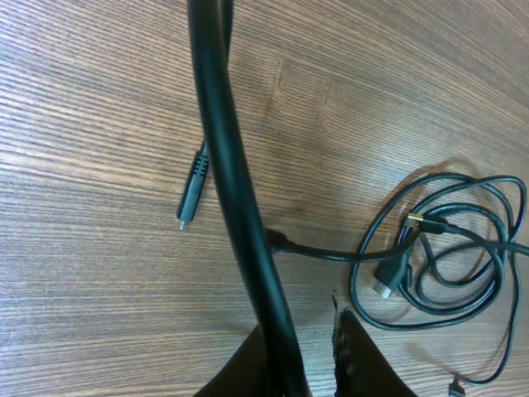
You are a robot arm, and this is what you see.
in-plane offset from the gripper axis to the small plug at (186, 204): 7.5cm to the left, 2.3cm down
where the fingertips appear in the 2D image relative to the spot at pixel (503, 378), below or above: above
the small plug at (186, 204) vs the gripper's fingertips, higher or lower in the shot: higher
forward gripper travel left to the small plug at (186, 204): 11.6cm
